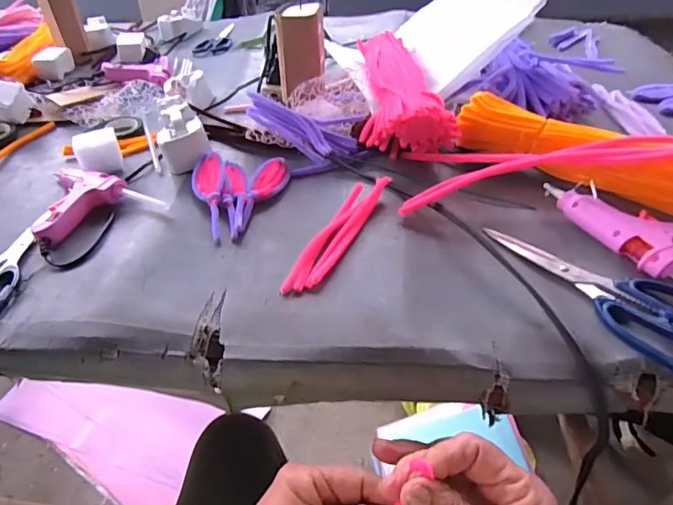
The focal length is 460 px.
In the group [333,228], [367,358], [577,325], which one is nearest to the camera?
[367,358]

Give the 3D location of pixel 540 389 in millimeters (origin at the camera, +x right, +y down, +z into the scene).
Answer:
(140, 94, 348)

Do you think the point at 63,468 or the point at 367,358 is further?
the point at 63,468

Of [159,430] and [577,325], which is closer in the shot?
[577,325]

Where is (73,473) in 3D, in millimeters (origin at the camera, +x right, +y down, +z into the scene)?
(-594, 495, 1001)

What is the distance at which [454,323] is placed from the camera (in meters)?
0.368

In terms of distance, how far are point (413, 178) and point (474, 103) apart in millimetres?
103

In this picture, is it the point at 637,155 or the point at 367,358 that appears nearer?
the point at 367,358

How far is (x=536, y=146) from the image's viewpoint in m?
0.498

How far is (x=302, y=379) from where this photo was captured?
335mm

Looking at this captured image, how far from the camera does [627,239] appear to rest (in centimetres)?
41.0

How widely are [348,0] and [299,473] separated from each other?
2380mm

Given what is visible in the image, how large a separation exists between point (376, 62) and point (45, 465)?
1.092m

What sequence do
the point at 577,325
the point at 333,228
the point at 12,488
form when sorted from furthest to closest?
the point at 12,488 → the point at 333,228 → the point at 577,325

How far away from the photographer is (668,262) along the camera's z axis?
394 millimetres

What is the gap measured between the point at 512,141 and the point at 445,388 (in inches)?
11.20

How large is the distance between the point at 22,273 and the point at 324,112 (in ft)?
1.232

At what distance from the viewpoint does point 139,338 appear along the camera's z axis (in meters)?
0.339

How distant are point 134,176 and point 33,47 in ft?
1.659

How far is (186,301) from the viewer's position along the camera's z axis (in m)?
0.371

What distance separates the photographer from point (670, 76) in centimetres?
76.3

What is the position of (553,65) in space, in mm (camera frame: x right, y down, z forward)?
(269, -238, 613)

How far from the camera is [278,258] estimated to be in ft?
1.378
